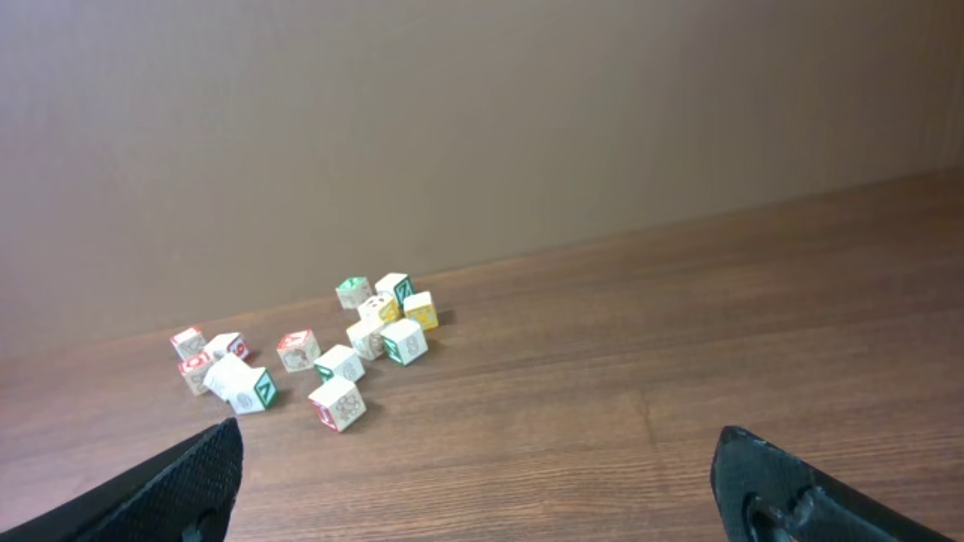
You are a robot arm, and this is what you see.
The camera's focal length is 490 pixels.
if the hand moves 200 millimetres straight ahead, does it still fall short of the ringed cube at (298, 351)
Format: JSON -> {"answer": true}
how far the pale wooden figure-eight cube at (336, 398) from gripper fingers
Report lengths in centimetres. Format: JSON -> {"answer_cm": 33.0}
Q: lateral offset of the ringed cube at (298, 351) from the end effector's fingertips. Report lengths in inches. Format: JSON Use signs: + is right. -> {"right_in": -7.2}
